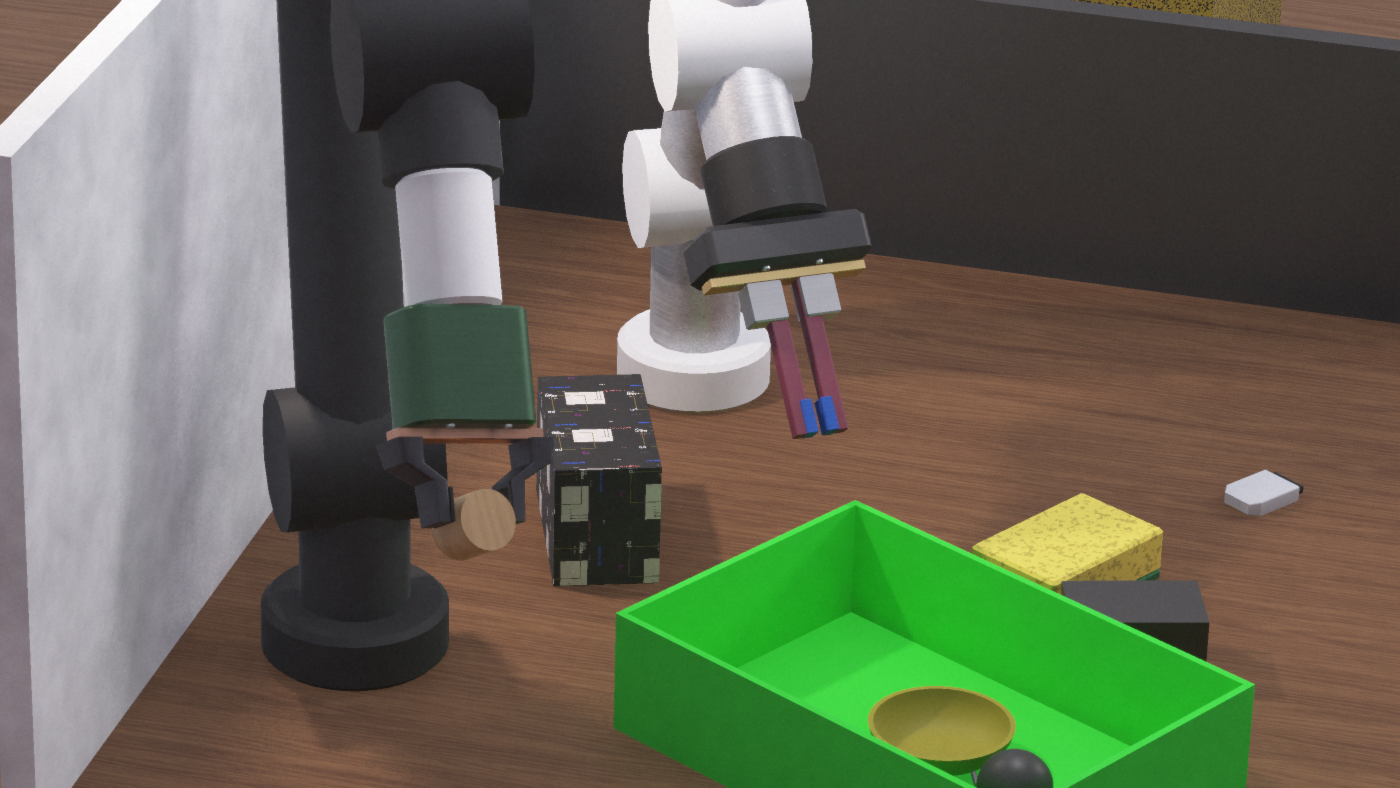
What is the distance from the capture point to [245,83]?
9.600 feet

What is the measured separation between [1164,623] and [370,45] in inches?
24.84

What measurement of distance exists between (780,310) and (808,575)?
157 mm

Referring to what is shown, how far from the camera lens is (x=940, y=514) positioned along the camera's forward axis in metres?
3.11

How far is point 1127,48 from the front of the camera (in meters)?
3.37

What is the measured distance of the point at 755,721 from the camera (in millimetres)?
2776

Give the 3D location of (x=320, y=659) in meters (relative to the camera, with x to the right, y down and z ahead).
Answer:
(-0.218, 0.153, 2.885)

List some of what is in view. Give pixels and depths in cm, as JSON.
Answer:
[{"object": "box", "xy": [599, 480], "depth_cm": 298.5}, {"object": "bowl", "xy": [943, 726], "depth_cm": 285.5}]

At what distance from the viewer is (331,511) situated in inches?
112.31

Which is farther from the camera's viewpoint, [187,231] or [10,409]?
[187,231]

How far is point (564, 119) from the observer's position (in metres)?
3.50

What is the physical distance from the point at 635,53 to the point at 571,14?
0.05 meters

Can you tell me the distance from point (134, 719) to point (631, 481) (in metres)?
0.34

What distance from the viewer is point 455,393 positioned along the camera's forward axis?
2.57 meters

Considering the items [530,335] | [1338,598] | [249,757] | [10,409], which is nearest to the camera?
[10,409]

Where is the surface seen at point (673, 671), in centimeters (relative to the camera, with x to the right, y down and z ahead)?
(-1.5, 15.5, 281.3)

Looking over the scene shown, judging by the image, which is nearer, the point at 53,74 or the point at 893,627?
the point at 53,74

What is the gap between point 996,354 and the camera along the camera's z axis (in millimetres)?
3315
